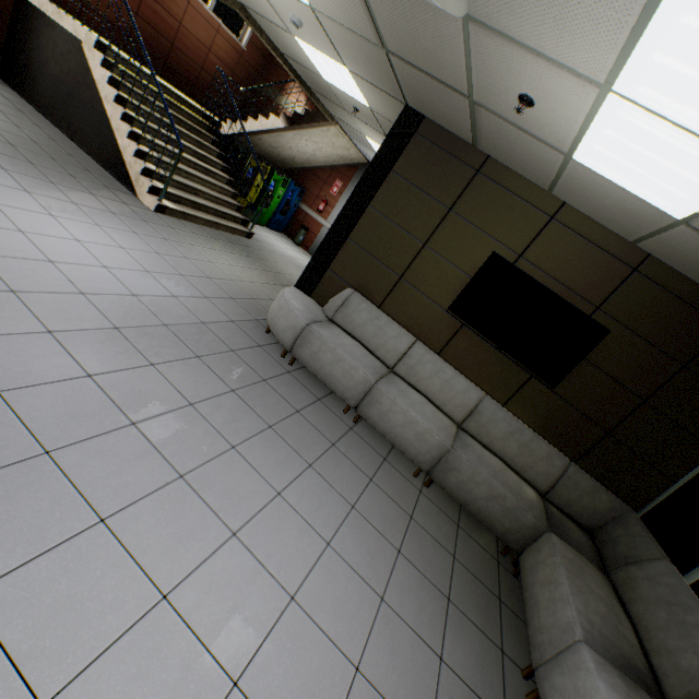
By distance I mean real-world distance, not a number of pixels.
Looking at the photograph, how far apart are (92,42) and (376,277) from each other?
6.63 meters

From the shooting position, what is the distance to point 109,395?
242cm

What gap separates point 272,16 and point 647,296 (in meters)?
5.71

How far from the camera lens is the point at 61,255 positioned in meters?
3.42

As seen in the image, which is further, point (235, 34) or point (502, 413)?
point (235, 34)

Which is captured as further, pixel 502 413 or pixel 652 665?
pixel 502 413

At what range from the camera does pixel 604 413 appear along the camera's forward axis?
12.9 feet

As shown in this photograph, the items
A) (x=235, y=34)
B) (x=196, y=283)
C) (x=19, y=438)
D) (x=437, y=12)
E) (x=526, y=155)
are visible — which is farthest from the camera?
(x=235, y=34)

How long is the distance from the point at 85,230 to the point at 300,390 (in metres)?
3.13

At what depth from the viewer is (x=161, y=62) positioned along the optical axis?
9.08 metres

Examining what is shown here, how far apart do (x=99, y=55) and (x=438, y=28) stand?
6636 mm

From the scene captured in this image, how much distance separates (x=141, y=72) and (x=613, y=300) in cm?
899

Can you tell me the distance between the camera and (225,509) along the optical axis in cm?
224

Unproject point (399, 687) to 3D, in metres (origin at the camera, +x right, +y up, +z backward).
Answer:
(0.28, -1.91, -1.98)

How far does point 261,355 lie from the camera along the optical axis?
4.14 meters

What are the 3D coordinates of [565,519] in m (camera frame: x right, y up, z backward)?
(2.37, -1.86, -3.84)

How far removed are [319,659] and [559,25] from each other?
11.8 ft

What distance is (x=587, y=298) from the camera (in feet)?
12.7

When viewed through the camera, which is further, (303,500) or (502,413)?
(502,413)

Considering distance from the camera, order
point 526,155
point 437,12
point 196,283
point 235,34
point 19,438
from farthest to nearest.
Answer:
point 235,34 → point 196,283 → point 526,155 → point 437,12 → point 19,438

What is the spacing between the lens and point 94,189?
5.25 metres

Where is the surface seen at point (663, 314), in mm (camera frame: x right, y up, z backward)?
(3276, 370, -3646)

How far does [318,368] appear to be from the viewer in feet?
13.7
